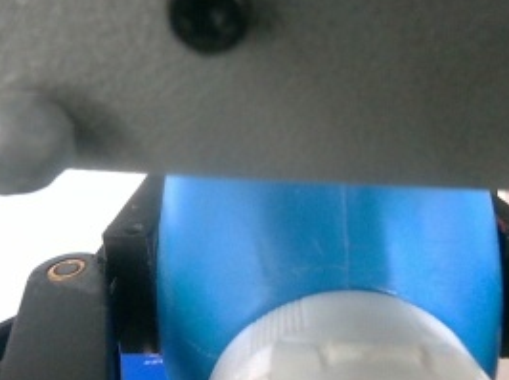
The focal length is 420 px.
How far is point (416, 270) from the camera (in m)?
0.063
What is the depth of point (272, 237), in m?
0.064
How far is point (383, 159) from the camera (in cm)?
4.7
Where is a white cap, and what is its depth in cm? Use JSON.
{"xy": [341, 340], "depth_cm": 5.2}
